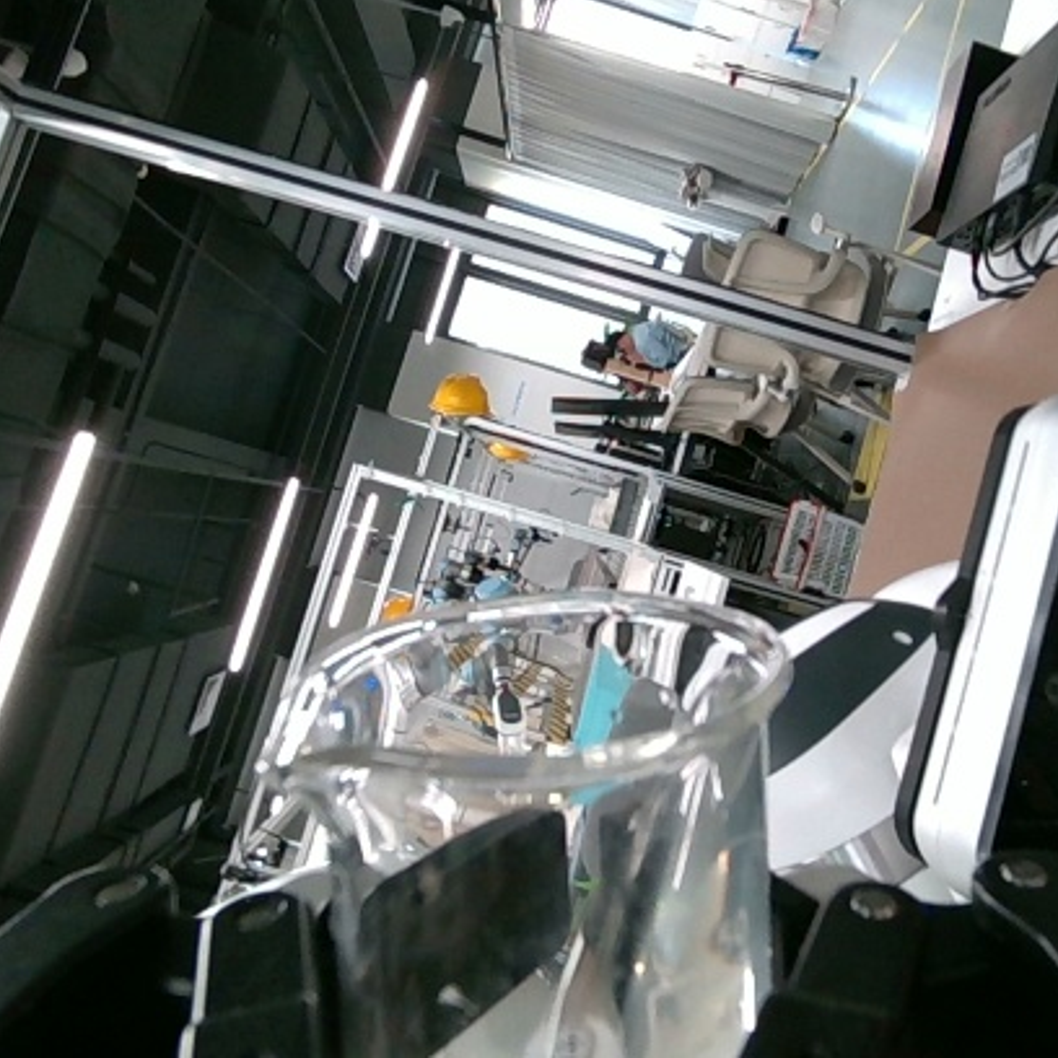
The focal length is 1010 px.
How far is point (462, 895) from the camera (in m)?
0.092
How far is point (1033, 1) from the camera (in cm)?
123.1
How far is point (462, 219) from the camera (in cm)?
120.0
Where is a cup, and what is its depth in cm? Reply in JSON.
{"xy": [530, 774], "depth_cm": 9.6}
